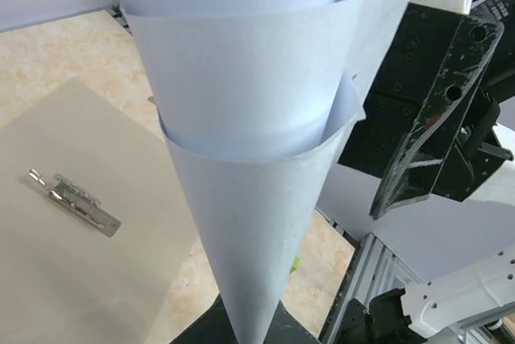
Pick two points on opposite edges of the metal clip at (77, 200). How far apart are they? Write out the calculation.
True span ≈ 13.8 cm
Opposite edges: (29, 170), (118, 226)
Span in the image = √((118 − 29)² + (226 − 170)²) = 105 px
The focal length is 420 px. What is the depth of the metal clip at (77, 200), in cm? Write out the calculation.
Depth = focal length × true span ÷ span in the image = 420 × 13.8 ÷ 105 = 55.2 cm
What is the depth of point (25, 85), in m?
0.632
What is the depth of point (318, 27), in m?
0.064
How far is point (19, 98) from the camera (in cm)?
61.5
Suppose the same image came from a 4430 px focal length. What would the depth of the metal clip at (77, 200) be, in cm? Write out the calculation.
Depth = focal length × true span ÷ span in the image = 4430 × 13.8 ÷ 105 = 582.2 cm
